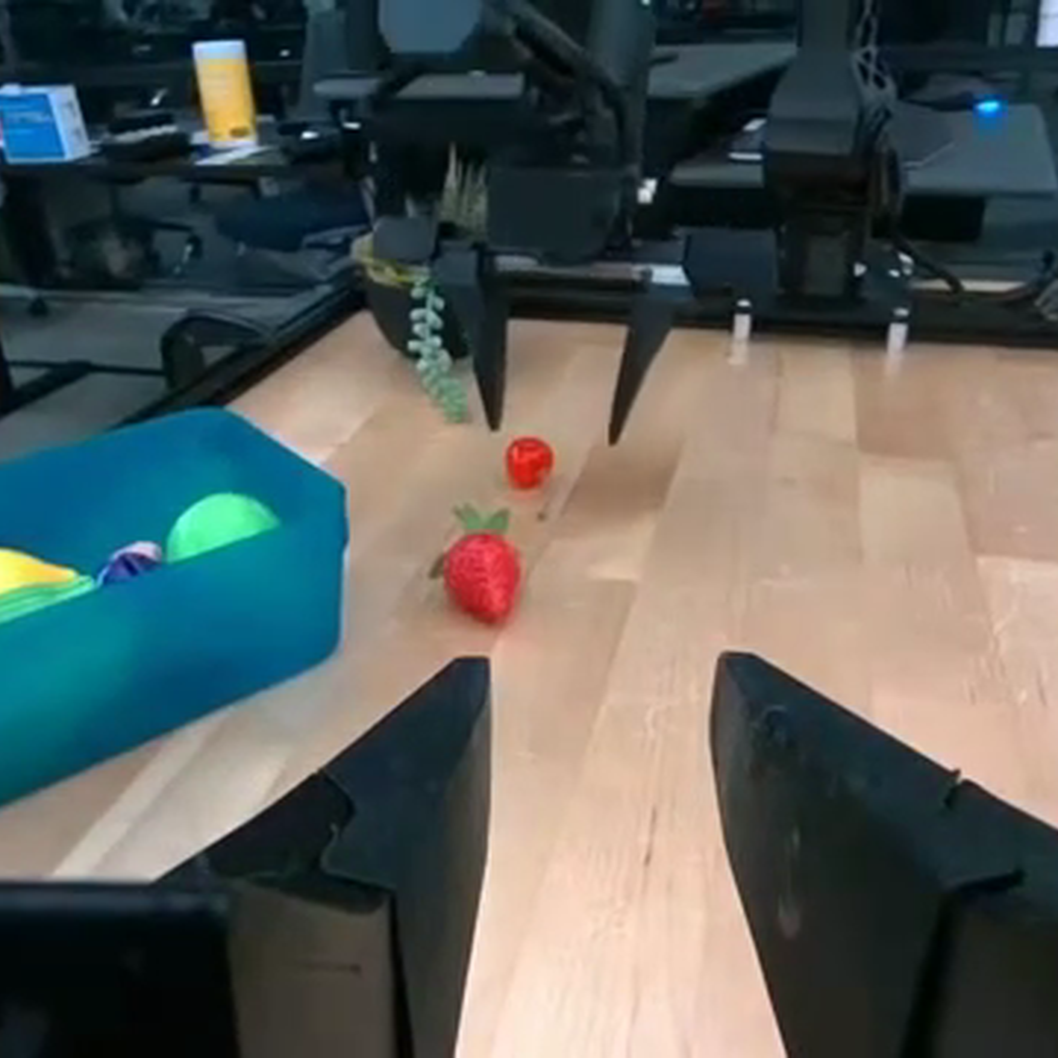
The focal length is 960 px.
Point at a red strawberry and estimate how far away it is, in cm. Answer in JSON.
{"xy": [480, 571], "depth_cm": 37.8}
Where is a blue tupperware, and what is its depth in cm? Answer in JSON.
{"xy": [10, 706], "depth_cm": 28.9}
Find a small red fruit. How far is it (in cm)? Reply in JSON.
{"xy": [527, 456], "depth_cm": 47.9}
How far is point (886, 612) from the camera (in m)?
0.379
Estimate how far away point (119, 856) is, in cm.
28.3
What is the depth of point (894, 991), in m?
0.065
